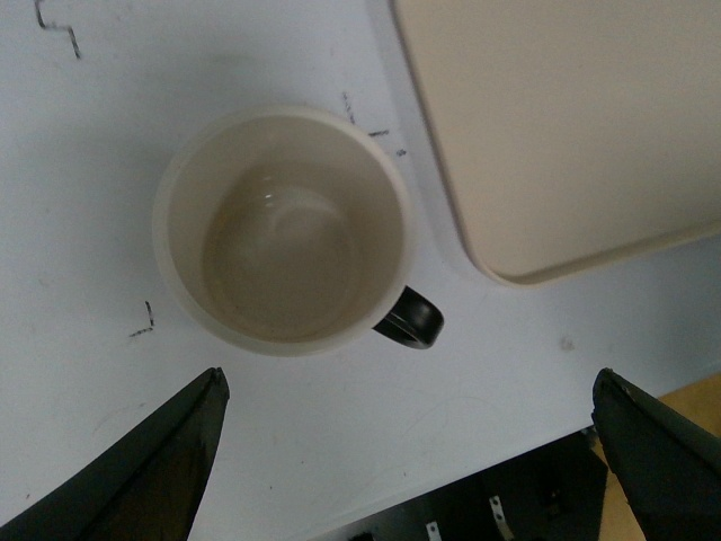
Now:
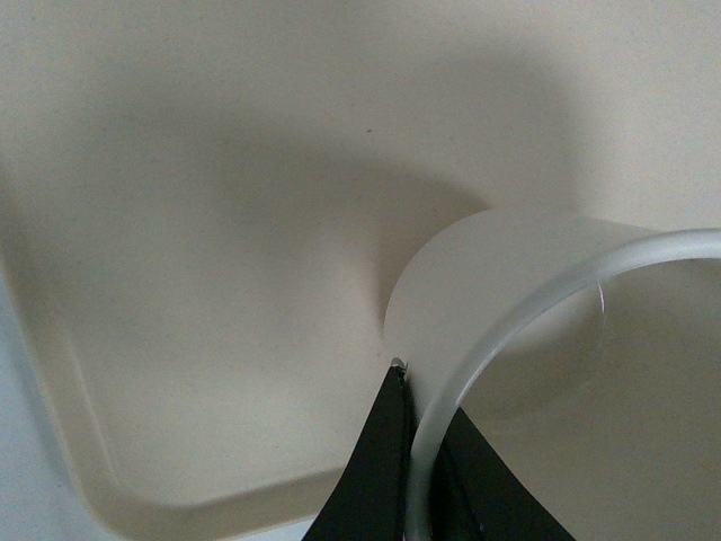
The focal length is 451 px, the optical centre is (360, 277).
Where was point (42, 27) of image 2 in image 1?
[430, 27]
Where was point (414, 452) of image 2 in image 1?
on the gripper
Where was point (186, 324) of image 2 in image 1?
[502, 171]
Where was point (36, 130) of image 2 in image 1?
[428, 71]
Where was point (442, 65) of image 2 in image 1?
[607, 44]
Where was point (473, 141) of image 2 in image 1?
[628, 79]
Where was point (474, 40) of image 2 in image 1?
[619, 32]
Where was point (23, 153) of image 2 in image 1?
[424, 81]
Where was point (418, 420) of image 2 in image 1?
on the gripper
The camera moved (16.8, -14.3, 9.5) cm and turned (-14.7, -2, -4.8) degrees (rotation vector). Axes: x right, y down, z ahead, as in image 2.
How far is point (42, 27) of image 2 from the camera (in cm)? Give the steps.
In image 1: (430, 27)
Lens distortion: small
Corrected for the turn = (430, 27) rotated by (14.7, 2, 4.8) degrees = (493, -147)
Shift in x = 493 - 42 = 451 px
Pixels from centre = 493 - 360 = 133 px
Depth = (focal length * move right - pixels from centre * move ahead) / shift = (451 * 16.8 - 133 * 9.5) / 451 = (7576.8 - 1263.5) / 451 = 6313.3 / 451 = 14.0 cm
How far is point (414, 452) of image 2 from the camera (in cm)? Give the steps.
In image 1: it moves with the camera, so can't triangulate
Depth ≈ 7.7 cm
